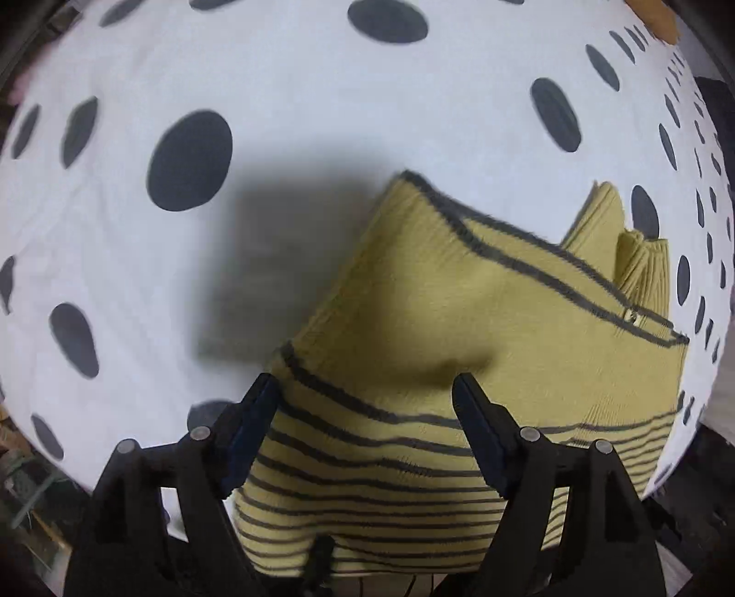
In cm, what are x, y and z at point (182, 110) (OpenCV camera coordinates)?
(-11.3, -11.8, 11.6)

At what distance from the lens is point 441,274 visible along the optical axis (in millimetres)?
138

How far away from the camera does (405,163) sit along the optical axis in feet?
0.457

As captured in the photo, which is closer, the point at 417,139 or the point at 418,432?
the point at 417,139

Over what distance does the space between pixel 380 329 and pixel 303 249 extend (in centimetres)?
5.7

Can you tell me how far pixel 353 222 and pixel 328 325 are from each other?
54 mm

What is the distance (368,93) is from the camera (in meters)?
0.131

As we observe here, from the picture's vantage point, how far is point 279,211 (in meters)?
0.137

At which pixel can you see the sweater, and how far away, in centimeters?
(460, 322), 14.7 centimeters

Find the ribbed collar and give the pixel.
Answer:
(643, 262)

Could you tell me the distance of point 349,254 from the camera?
0.470 feet

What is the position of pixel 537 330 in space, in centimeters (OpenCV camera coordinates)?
(10.9, 1.8, 15.5)

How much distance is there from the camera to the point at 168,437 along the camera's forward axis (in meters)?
0.150

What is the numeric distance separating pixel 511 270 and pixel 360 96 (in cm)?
13.3

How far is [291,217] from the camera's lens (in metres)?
0.138

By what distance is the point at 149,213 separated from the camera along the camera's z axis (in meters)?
0.128

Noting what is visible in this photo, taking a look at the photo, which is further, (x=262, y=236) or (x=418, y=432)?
(x=418, y=432)

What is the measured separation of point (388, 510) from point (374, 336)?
0.148 metres
